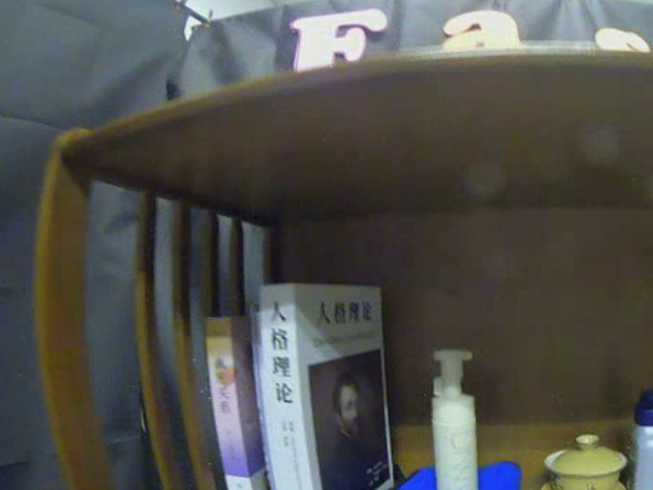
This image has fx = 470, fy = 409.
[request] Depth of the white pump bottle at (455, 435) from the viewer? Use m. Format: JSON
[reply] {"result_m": 0.386}
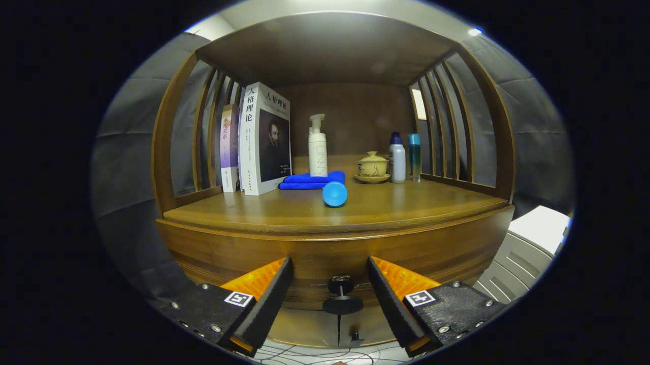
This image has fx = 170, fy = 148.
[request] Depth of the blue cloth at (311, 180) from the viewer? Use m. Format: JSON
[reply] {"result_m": 0.344}
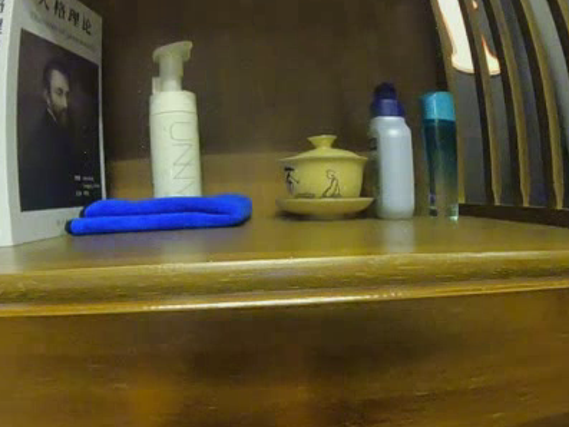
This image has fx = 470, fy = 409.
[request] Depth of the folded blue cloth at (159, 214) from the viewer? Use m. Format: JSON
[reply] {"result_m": 0.352}
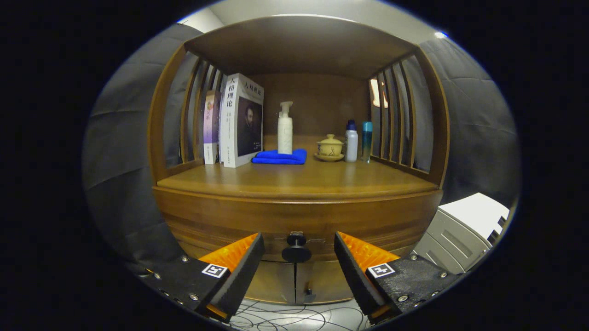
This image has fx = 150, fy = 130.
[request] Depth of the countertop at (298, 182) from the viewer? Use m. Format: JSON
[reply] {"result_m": 0.231}
